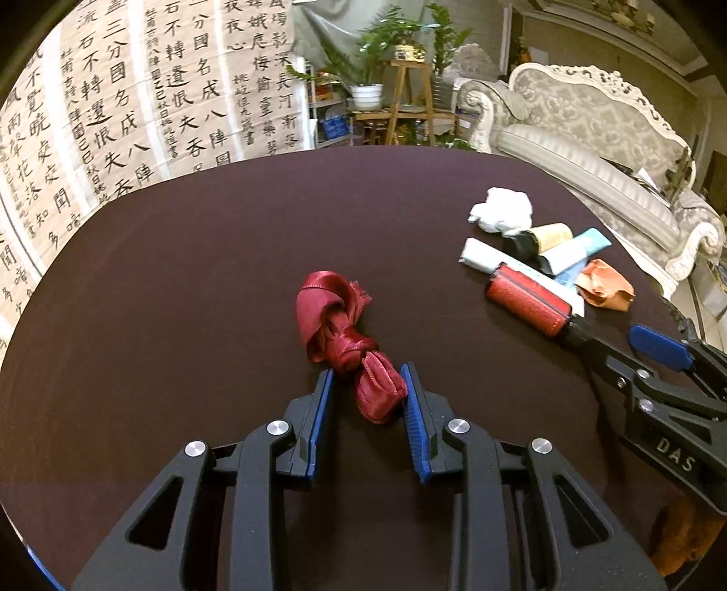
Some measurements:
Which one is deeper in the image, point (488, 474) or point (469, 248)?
Point (469, 248).
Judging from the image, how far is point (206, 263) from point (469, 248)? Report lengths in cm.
19.1 cm.
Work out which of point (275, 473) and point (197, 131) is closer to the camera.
Point (275, 473).
